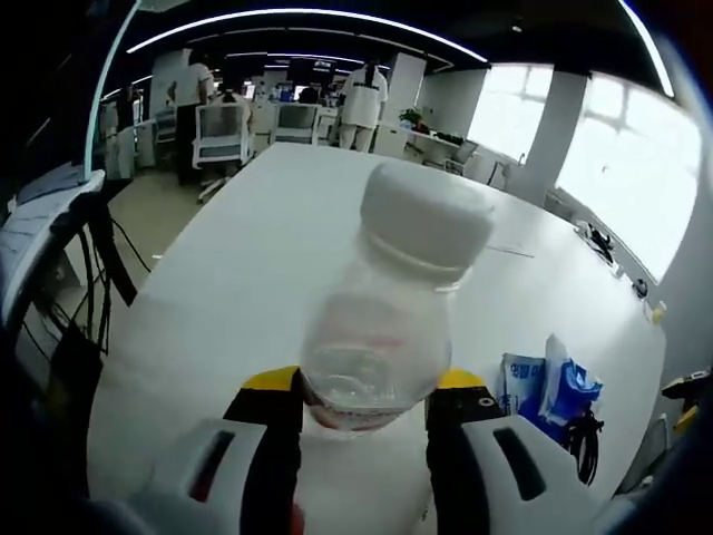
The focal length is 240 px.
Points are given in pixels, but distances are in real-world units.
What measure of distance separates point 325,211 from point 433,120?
19.521ft

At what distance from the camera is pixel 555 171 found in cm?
199.9

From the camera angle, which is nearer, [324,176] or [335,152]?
[324,176]

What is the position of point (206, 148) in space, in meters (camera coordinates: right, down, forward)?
(-1.296, -0.966, 1.443)

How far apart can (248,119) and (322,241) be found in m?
2.112

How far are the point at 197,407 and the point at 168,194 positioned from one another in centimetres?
263.3

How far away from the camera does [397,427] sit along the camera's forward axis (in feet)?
0.515

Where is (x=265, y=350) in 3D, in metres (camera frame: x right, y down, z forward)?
(-0.087, 0.075, 0.187)

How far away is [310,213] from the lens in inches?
15.31

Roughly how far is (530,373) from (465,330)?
10.0cm

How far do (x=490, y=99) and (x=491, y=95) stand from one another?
4.12 inches

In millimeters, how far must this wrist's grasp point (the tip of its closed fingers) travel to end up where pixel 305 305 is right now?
127

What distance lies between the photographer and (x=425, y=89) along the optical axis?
498.7 cm

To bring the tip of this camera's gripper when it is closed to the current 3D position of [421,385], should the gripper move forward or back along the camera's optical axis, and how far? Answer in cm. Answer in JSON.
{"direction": "back", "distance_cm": 4.3}

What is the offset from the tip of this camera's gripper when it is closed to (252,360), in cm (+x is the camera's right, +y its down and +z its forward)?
(-9.4, 3.1, 5.1)

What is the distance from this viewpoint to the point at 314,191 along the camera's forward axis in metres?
0.466

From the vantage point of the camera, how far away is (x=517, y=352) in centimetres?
23.8

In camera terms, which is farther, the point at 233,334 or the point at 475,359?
the point at 475,359

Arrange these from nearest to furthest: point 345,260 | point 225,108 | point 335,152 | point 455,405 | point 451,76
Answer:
point 455,405 < point 345,260 < point 335,152 < point 225,108 < point 451,76

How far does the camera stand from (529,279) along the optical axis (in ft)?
1.266

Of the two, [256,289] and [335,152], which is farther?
[335,152]

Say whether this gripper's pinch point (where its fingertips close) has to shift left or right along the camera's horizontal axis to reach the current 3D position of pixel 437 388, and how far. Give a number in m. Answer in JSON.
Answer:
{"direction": "right", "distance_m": 0.033}

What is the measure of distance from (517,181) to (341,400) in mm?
1903

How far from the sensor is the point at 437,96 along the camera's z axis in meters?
4.672

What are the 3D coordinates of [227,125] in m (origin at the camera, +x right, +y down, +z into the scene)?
(-1.082, -1.117, 1.394)

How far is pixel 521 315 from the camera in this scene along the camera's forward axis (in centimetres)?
29.6

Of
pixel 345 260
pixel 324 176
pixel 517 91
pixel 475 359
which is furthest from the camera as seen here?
pixel 517 91
